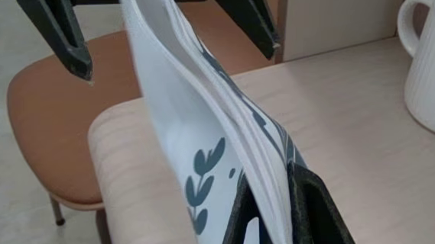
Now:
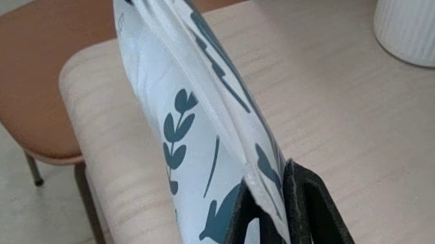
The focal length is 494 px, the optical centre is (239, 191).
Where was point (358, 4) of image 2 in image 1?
[389, 73]
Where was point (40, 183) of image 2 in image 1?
[61, 223]
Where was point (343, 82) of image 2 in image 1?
[372, 151]
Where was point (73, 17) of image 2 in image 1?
[106, 66]
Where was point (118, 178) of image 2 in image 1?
[140, 238]
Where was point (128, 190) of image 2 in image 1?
out of view
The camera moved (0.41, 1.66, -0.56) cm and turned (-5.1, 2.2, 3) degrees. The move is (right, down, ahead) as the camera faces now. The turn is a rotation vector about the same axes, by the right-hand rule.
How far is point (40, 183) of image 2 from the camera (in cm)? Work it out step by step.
In image 1: (61, 223)
Lens distortion: small
With the camera's turn undone = (61, 223) rotated by (5.1, -2.2, -3) degrees = (41, 189)
Shift in y = 189 − 183 = 6 px, too small to triangulate
Depth by eye ≈ 137.3 cm
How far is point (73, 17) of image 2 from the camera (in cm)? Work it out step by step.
In image 1: (106, 66)
Lens distortion: small
With the camera's turn undone = (106, 66) rotated by (5.1, -2.2, -3) degrees = (74, 24)
Shift in y = 24 − 17 = 7 px, too small to triangulate
Depth by eye ≈ 95.5 cm
